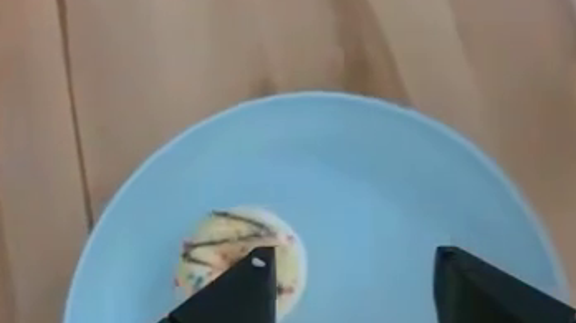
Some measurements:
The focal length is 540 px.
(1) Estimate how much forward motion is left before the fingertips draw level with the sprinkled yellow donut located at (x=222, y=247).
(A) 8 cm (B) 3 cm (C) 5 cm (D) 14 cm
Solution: A
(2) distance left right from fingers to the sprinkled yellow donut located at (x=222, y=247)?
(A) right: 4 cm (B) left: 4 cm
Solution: B
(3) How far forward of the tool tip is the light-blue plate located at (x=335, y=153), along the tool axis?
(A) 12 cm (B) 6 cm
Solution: A
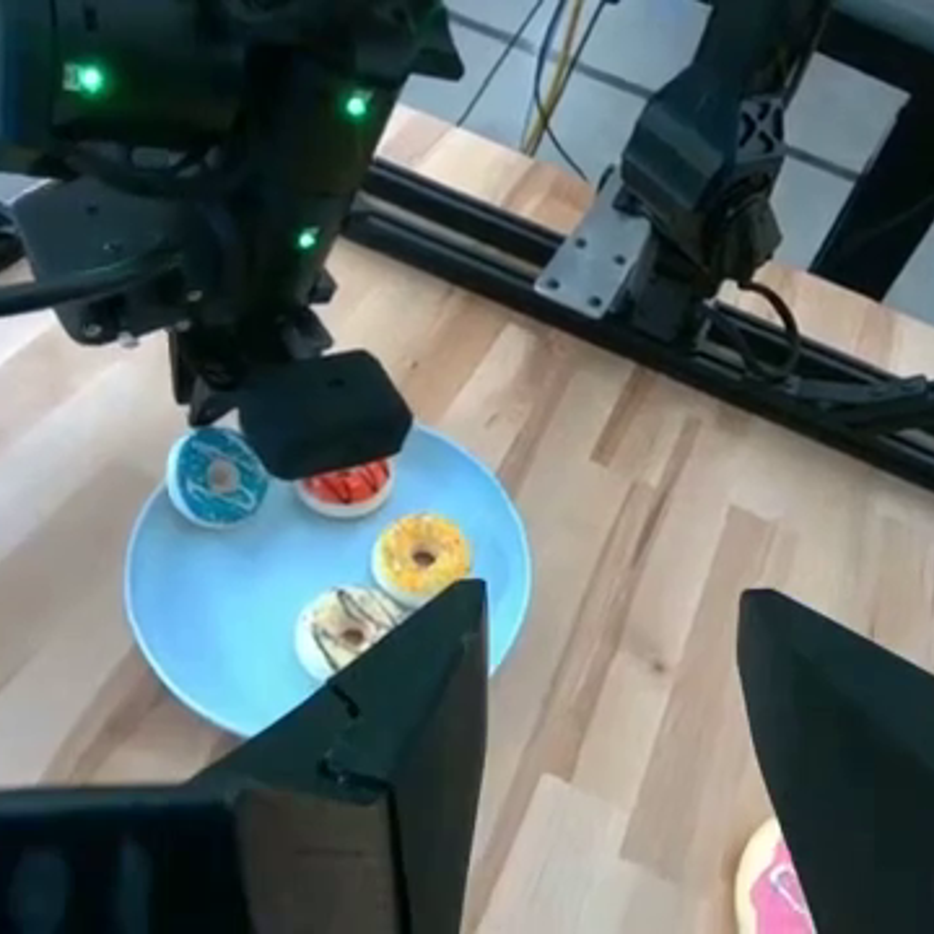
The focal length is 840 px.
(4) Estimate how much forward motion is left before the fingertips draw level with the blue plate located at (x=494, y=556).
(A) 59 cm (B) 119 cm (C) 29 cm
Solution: C
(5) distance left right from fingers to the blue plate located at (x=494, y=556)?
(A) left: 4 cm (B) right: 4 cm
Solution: A
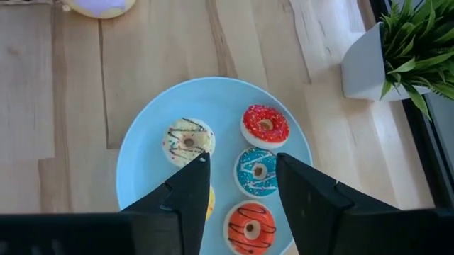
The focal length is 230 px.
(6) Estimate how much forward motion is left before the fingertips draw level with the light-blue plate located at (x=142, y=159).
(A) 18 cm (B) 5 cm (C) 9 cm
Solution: C
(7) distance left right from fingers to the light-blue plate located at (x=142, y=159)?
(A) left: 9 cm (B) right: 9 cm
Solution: A
